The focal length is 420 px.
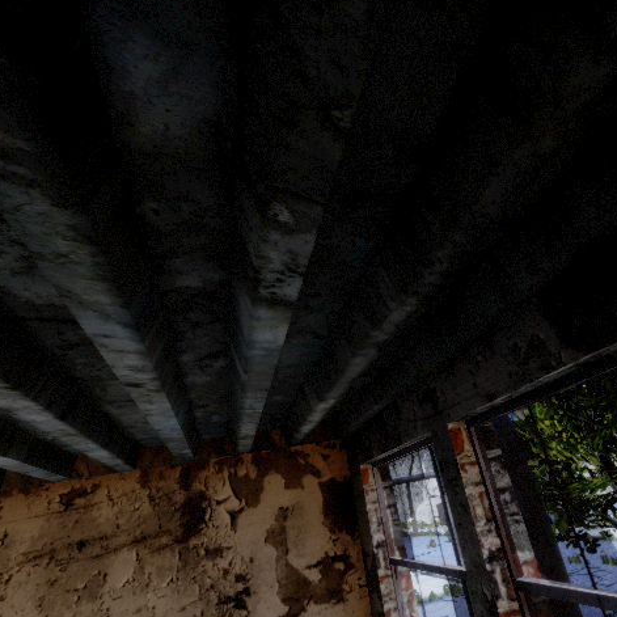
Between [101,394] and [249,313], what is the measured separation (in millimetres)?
1566

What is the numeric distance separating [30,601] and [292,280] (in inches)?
162

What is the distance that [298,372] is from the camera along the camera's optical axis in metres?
2.81

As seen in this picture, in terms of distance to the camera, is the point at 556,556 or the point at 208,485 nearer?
the point at 208,485

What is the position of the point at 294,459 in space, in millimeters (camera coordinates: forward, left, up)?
(4601, 122, -1563)

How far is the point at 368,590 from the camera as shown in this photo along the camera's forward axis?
13.7 ft

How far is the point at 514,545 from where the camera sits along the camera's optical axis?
2.22 m

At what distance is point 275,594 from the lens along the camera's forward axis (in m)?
4.09

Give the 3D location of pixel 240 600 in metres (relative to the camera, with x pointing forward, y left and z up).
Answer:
(4.04, 0.57, -2.57)

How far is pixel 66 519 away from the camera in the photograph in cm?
413

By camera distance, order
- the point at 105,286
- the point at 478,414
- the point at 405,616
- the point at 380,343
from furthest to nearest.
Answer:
1. the point at 405,616
2. the point at 478,414
3. the point at 380,343
4. the point at 105,286

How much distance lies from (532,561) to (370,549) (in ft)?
6.95

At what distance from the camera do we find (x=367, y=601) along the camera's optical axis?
4.16 metres

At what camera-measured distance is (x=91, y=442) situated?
2.95 metres

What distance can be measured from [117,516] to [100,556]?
301 millimetres

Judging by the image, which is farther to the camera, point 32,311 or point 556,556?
point 556,556

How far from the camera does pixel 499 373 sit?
196 cm

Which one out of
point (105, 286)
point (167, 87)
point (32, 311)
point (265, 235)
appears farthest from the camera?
point (32, 311)

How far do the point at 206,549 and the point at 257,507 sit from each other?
0.54 meters

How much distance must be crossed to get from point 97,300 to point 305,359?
147 cm

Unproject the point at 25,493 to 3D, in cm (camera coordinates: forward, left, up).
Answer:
(417, 247, -161)

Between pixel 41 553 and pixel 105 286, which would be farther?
pixel 41 553

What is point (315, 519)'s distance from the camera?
14.4 ft
